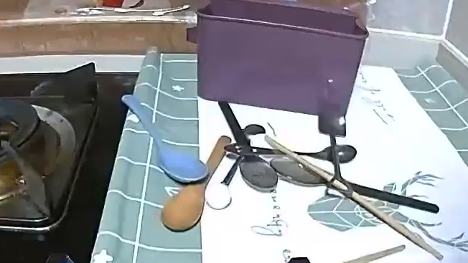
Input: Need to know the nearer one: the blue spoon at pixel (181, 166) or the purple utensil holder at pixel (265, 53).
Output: blue spoon
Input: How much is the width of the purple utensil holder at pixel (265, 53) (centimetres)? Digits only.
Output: 18.2
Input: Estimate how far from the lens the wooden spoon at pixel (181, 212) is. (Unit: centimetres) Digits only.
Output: 34.9
